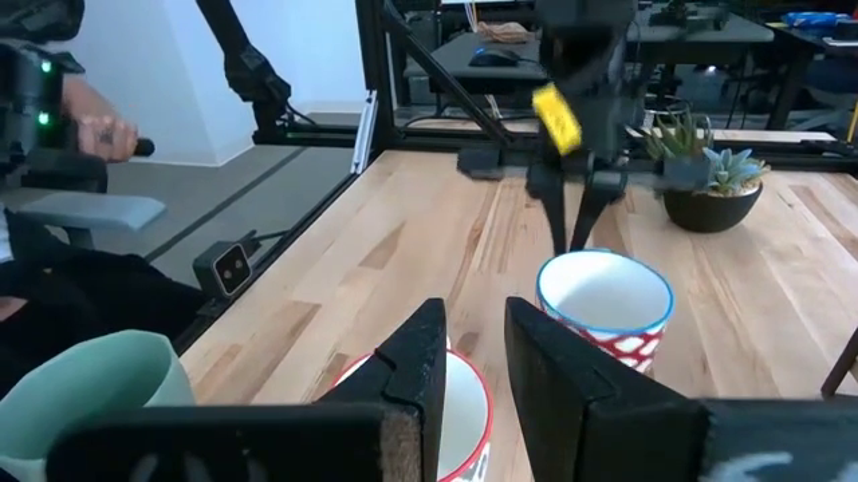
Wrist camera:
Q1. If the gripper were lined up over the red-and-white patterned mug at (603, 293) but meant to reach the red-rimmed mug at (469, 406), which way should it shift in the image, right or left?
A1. Left

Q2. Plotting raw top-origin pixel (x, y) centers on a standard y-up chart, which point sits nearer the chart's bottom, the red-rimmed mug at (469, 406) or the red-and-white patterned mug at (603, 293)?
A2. The red-and-white patterned mug

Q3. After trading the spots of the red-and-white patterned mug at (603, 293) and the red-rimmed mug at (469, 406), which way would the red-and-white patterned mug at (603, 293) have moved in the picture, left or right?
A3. Left

